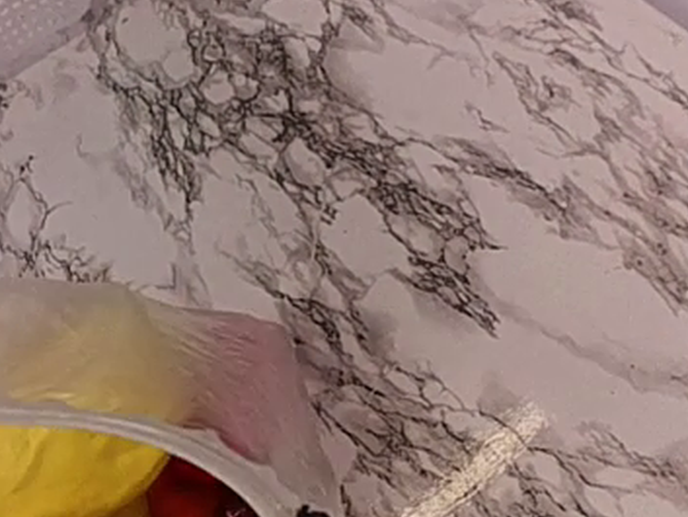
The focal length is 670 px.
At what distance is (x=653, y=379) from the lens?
0.368 m

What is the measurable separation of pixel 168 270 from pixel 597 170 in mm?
289

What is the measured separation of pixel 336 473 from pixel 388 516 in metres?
0.037

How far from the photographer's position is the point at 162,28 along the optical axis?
50.0 centimetres

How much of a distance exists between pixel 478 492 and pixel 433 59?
303 millimetres

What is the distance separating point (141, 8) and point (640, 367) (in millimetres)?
460

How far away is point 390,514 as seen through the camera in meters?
0.338

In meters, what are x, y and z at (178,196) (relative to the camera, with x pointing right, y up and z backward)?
(-0.108, 0.040, -0.427)

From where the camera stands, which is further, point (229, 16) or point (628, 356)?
point (229, 16)

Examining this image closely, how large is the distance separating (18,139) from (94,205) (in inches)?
3.74

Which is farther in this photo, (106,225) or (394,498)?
(106,225)

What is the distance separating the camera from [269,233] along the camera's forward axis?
0.414 metres

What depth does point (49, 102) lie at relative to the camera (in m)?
0.468

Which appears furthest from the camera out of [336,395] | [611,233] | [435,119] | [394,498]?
[435,119]

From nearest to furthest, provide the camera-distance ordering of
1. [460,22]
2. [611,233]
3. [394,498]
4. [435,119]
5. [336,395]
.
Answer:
[394,498], [336,395], [611,233], [435,119], [460,22]

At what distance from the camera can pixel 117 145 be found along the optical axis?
17.57 inches

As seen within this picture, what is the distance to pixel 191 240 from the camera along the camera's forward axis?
413 millimetres

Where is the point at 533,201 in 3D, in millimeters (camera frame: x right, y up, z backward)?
(122, 35, -422)

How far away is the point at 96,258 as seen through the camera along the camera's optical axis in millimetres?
406

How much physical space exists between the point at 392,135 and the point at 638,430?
0.245 metres

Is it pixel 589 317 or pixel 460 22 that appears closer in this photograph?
pixel 589 317

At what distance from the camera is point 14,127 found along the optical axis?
45.7 centimetres

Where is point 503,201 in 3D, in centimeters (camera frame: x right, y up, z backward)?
(10.3, 3.5, -42.2)
